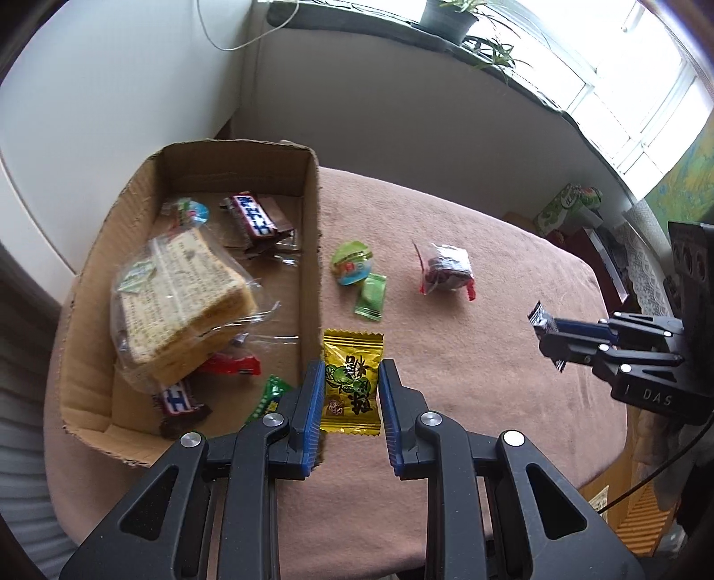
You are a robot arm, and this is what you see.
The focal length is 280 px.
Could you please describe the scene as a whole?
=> A dark gripper with blue-tipped fingers is in the foreground, and a second gripper is visible at the right. Between and around them are assorted wrapped sweets, some lying loose and others inside an open box. A bright window with a potted plant is in the background.
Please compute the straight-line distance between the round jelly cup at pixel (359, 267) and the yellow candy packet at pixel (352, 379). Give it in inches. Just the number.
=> 5.1
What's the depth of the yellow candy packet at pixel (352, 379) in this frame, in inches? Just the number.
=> 4.7
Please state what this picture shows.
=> The picture shows a robotic gripper holding a small wrapped item beside an open container of packaged snacks.
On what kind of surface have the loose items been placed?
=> They rest on a surface covered with a pinkish-brown cloth.
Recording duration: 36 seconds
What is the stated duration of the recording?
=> The stated duration of the recording is 36 seconds.
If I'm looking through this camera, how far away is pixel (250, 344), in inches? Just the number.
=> 7.6
